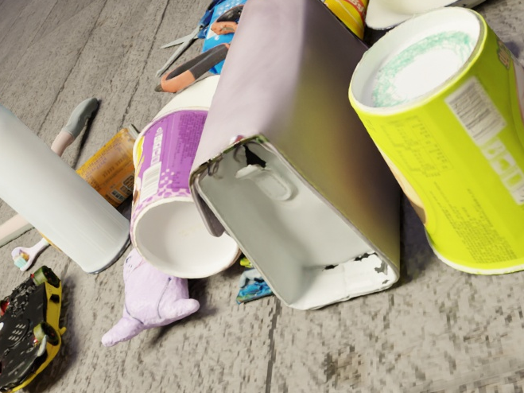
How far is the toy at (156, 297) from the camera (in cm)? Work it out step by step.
Edge pixels: (134, 248), (105, 346)
True span ≈ 8.2 cm
Span in pixels = √((134 - 105)² + (346 - 248)²) = 102 px
Focal length ≈ 730 px
Depth = focal length · true span / span in pixels = 730 · 8.2 / 102 = 58.7 cm
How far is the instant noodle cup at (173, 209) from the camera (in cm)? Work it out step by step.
Edge pixels: (165, 114), (204, 278)
True span ≈ 13.2 cm
Span in pixels = √((204 - 165)² + (278 - 114)²) = 169 px
Depth = focal length · true span / span in pixels = 730 · 13.2 / 169 = 57.0 cm
